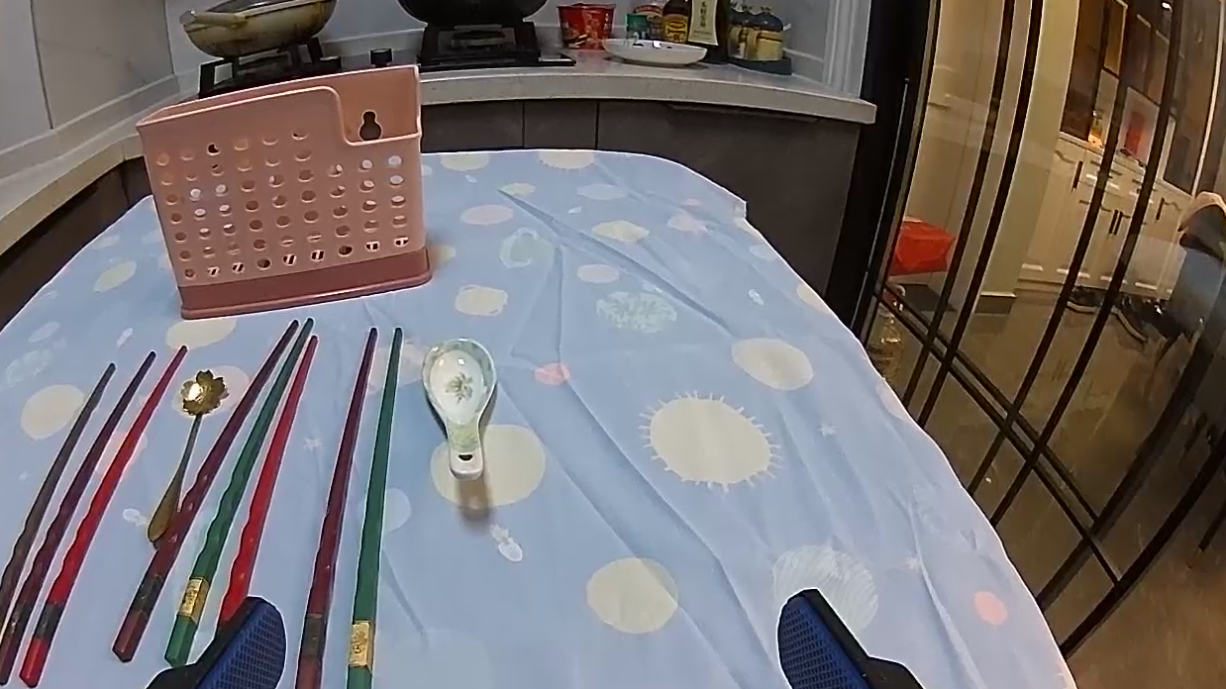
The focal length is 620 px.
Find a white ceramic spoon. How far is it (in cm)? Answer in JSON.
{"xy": [460, 402], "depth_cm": 30.6}
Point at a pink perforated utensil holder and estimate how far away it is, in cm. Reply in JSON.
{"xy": [291, 203], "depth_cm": 34.9}
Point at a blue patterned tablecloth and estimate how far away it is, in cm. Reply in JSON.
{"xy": [628, 479], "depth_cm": 26.9}
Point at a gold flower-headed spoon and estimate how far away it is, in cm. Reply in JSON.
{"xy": [184, 449], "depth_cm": 28.0}
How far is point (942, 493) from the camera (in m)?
0.26
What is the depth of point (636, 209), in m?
0.52
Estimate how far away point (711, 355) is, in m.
0.34
